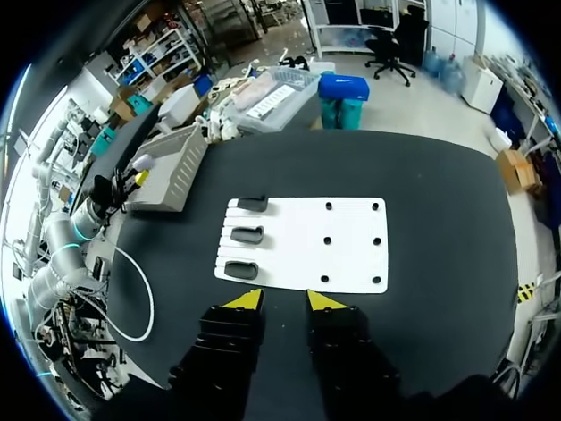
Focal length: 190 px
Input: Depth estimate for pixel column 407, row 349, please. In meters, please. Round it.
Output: 0.18 m
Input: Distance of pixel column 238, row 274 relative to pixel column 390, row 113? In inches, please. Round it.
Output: 70 in
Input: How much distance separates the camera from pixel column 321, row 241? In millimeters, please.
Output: 294 mm
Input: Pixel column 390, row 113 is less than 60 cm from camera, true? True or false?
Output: false
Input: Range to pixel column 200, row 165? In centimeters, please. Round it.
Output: 48 cm
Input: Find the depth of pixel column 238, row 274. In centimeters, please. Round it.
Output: 28 cm
